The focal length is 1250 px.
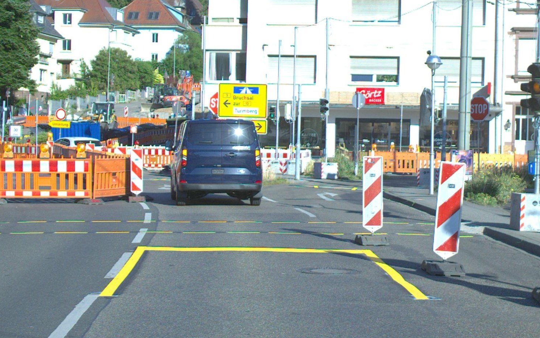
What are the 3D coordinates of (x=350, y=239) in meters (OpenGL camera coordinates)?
(1.25, -1.08, -19.33)

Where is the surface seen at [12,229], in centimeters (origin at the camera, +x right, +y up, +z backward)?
(-435, -101, -2120)

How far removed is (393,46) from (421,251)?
45.7 meters

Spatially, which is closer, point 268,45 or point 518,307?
point 518,307

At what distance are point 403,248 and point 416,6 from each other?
45740 millimetres

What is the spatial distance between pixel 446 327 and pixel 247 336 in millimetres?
1720

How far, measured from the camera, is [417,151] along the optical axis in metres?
56.3

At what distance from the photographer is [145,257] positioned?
52.4 ft

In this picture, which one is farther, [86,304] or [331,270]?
[331,270]

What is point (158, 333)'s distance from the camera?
32.3ft

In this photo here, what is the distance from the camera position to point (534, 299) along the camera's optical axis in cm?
1225

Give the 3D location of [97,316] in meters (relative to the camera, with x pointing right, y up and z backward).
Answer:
(-1.47, -1.25, -10.72)

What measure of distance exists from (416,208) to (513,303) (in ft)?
54.5

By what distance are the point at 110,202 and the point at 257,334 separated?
1964 centimetres

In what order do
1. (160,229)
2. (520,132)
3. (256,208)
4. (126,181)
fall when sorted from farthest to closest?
(520,132)
(126,181)
(256,208)
(160,229)

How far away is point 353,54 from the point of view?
63.0m

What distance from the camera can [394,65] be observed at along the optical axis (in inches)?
2472

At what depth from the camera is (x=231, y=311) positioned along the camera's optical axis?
11.2 metres

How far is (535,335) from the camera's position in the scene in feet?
32.6

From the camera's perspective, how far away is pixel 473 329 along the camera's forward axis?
10090 millimetres

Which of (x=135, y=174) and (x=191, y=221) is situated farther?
(x=135, y=174)

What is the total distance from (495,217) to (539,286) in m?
11.1

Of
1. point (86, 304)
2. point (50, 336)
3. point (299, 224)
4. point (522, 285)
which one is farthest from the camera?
point (299, 224)
